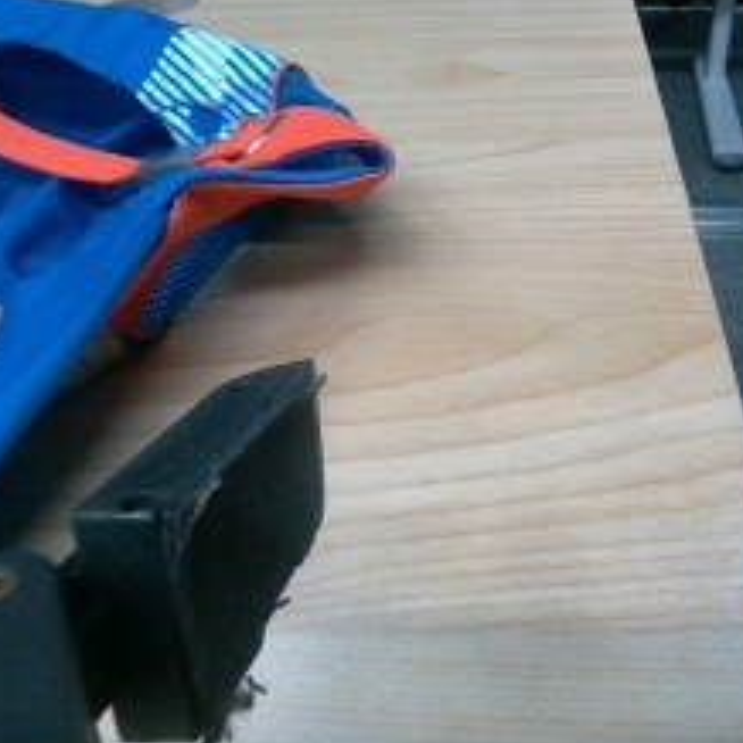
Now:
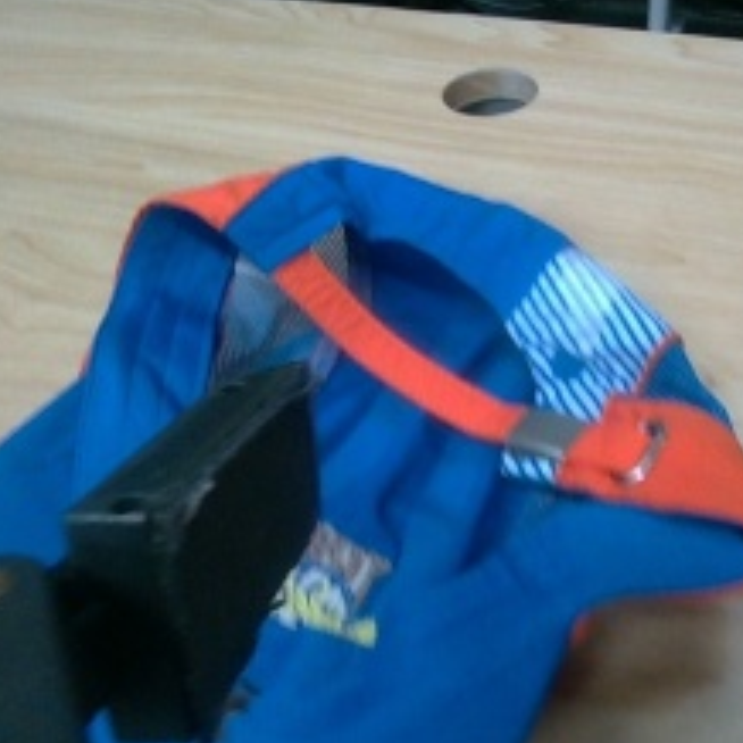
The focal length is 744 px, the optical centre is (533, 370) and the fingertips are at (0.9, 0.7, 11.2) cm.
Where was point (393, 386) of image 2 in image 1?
[23, 165]
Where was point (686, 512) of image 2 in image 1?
[296, 152]
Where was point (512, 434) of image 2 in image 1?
[146, 169]
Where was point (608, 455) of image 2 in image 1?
[230, 148]
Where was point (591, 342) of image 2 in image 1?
[219, 87]
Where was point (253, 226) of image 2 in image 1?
out of view
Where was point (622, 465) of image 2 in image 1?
[240, 148]
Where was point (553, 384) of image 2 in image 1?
[193, 141]
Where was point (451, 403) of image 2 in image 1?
[87, 167]
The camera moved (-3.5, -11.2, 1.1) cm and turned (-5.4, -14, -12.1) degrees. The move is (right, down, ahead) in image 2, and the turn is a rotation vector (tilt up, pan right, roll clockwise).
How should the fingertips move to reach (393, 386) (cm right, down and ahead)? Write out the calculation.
Same point in image 1: (23, 165)
Lens distortion: small
Corrected for the turn = (23, 165) rotated by (5.4, 14, 12.1) degrees = (297, 39)
Shift in y = 39 - 386 = -347 px
Pixels from centre = 39 - 370 = -331 px
Depth = (focal length × move down - pixels from centre × move ahead) / shift = (744 × (-11.2) - (-331) × 1.1) / (-347) = (-8332.8 - (-364.1)) / (-347) = -7968.7 / (-347) = 23.0 cm
Right of the camera = (x - centre x) × depth / focal length = (393 - 533) × 23.0 / 744 = -4.3 cm
Down from the camera = (y - centre y) × depth / focal length = (386 - 370) × 23.0 / 744 = 0.5 cm
From the fingertips = (right, down, depth) - fingertips = (-4.3, 0.5, 23.0) - (0.9, 0.7, 11.2) = (-5.2, -0.2, 11.8) cm
Between the fingers? no
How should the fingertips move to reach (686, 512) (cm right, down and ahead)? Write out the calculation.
Same point in image 1: (296, 152)
Lens distortion: small
Corrected for the turn = (296, 152) rotated by (5.4, 14, 12.1) degrees = (537, 58)
Shift in y = 58 - 512 = -454 px
Pixels from centre = 58 - 370 = -312 px
Depth = (focal length × move down - pixels from centre × move ahead) / shift = (744 × (-11.2) - (-312) × 1.1) / (-454) = (-8332.8 - (-343.2)) / (-454) = -7989.6 / (-454) = 17.6 cm
Right of the camera = (x - centre x) × depth / focal length = (686 - 533) × 17.6 / 744 = 3.6 cm
Down from the camera = (y - centre y) × depth / focal length = (512 - 370) × 17.6 / 744 = 3.4 cm
From the fingertips = (right, down, depth) - fingertips = (3.6, 3.4, 17.6) - (0.9, 0.7, 11.2) = (2.7, 2.7, 6.4) cm
Between the fingers? no
